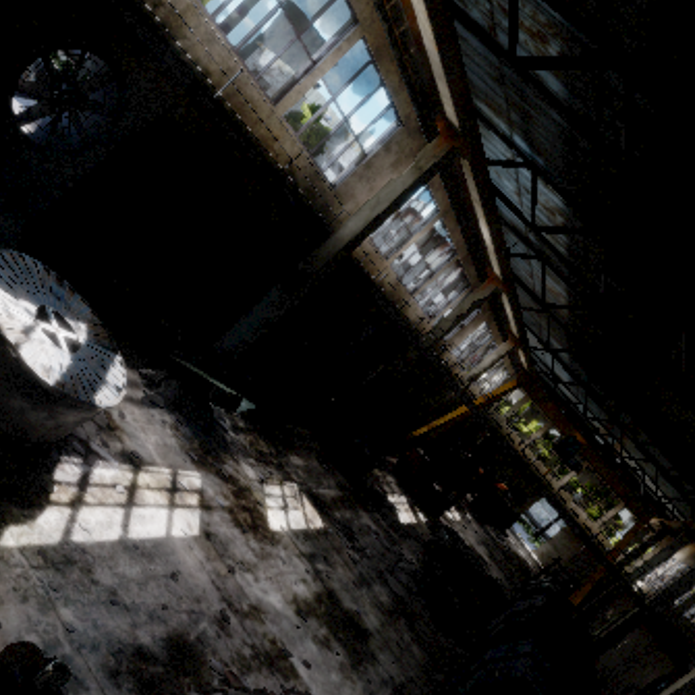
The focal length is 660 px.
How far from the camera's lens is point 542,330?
123 feet

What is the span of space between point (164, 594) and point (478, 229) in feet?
77.0

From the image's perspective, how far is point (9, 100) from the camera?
1227 centimetres

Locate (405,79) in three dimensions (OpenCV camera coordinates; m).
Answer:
(1.54, -6.80, 18.35)

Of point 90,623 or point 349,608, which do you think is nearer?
point 90,623

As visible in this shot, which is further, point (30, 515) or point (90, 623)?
point (30, 515)

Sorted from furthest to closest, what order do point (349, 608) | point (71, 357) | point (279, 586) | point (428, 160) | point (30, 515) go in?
point (428, 160) → point (349, 608) → point (279, 586) → point (71, 357) → point (30, 515)

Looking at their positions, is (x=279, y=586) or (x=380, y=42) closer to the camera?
(x=279, y=586)

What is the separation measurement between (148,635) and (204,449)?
203 inches

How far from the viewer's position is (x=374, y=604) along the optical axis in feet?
41.2

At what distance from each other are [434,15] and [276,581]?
1012 cm

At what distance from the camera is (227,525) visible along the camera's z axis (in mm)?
9966

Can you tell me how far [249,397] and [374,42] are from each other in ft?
29.1

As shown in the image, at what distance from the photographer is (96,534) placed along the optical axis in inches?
284

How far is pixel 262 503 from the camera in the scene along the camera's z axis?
38.5 feet

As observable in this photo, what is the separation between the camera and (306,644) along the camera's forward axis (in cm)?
908

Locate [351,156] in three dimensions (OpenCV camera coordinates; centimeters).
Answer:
(47, -1693, 6359)

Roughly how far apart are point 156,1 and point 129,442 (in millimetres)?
8055

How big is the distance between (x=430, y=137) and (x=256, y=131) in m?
6.57

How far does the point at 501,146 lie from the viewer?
2054 centimetres

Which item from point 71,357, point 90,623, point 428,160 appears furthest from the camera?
point 428,160

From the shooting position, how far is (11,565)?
5.86 meters

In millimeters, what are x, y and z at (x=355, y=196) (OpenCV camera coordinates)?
(279, -4452, 20982)
